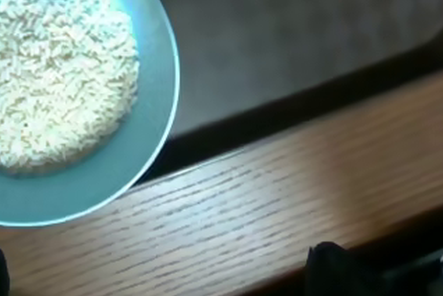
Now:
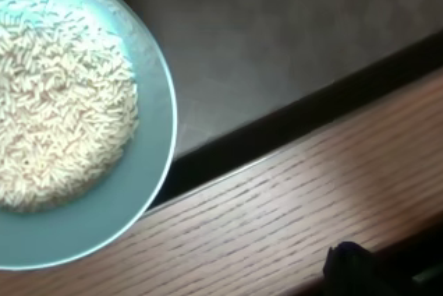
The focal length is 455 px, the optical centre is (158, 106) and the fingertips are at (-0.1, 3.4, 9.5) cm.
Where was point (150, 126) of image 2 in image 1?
[148, 103]
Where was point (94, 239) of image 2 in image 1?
[79, 206]
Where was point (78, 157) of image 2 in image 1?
[75, 125]
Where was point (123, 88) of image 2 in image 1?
[125, 64]
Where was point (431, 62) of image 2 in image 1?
[412, 71]
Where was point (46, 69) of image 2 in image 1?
[54, 36]
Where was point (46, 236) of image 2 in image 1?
[34, 199]
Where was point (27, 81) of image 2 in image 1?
[35, 46]
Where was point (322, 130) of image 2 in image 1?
[306, 126]
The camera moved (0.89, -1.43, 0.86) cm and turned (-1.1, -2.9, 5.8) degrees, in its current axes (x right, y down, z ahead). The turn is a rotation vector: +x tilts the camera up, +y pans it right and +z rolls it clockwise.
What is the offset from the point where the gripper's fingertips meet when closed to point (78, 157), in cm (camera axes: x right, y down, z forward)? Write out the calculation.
Match in image 1: (75, 125)
Lens distortion: small
Corrected for the turn = (75, 125) rotated by (1.1, 2.9, -5.8) degrees = (100, 123)
Disparity in y = 123 - 157 = -34 px
Pixels from centre = 123 - 106 = 17 px
Depth = (focal length × move down - pixels from centre × move ahead) / disparity = (455 × (-1.43) - 17 × 0.86) / (-34) = (-650.65 - 14.62) / (-34) = -665.27 / (-34) = 19.6 cm
Right of the camera = (x - centre x) × depth / focal length = (78 - 158) × 19.6 / 455 = -3.4 cm
Down from the camera = (y - centre y) × depth / focal length = (157 - 106) × 19.6 / 455 = 2.2 cm
Offset = (right, down, depth) - fingertips = (-3.4, 2.2, 19.6) - (-0.1, 3.4, 9.5) = (-3.3, -1.2, 10.1) cm
If I closed now, would that point be between the fingertips? no
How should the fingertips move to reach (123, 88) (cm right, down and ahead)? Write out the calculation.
Match in image 1: (125, 64)
Lens distortion: small
Corrected for the turn = (125, 64) rotated by (1.1, 2.9, -5.8) degrees = (143, 58)
Disparity in y = 58 - 88 = -30 px
Pixels from centre = 58 - 106 = -48 px
Depth = (focal length × move down - pixels from centre × move ahead) / disparity = (455 × (-1.43) - (-48) × 0.86) / (-30) = (-650.65 - (-41.28)) / (-30) = -609.37 / (-30) = 20.3 cm
Right of the camera = (x - centre x) × depth / focal length = (123 - 158) × 20.3 / 455 = -1.6 cm
Down from the camera = (y - centre y) × depth / focal length = (88 - 106) × 20.3 / 455 = -0.8 cm
Offset = (right, down, depth) - fingertips = (-1.6, -0.8, 20.3) - (-0.1, 3.4, 9.5) = (-1.5, -4.2, 10.8) cm
If I closed now, would that point be between the fingertips? no
